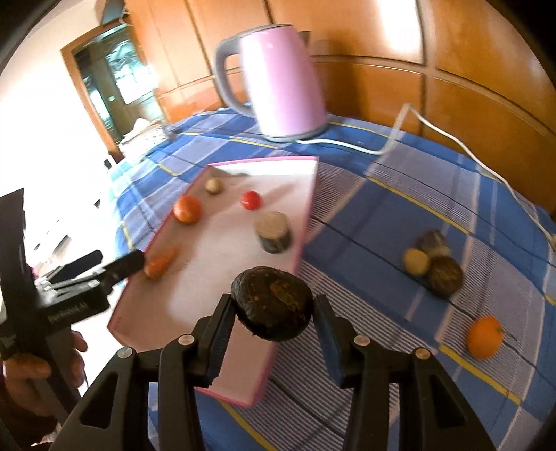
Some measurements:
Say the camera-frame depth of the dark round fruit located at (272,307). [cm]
about 10.1 cm

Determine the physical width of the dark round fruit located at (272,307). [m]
about 0.046 m

